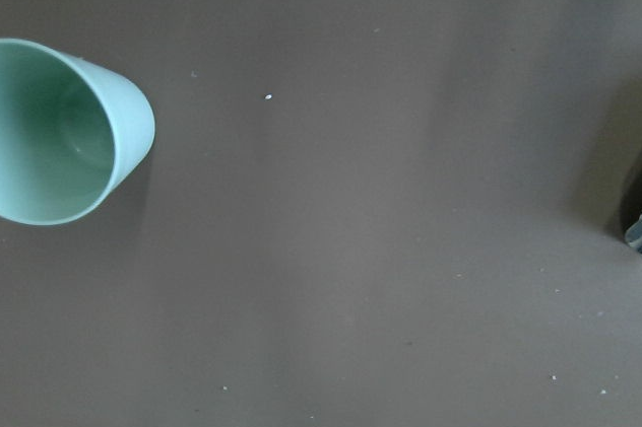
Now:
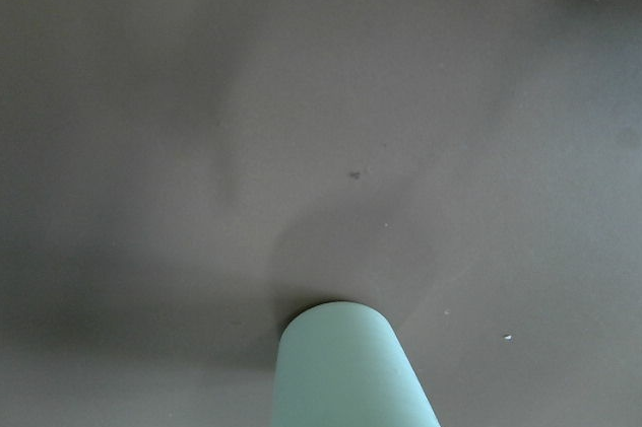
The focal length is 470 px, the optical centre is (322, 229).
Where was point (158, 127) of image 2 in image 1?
out of view
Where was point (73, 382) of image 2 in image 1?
out of view
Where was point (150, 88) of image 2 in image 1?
out of view
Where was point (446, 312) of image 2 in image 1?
[194, 74]
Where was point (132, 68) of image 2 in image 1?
out of view
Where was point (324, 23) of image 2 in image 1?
out of view
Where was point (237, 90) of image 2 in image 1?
out of view
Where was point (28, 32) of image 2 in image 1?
out of view
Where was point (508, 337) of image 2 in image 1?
[268, 95]
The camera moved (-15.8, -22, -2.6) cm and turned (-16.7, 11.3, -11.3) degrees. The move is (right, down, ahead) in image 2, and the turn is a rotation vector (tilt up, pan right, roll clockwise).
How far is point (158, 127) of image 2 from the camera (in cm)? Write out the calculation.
Match in image 1: out of view, so can't triangulate
Depth ≈ 16.8 cm
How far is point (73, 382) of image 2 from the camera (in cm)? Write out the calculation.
Match in image 1: out of view, so can't triangulate
Depth ≈ 23.7 cm
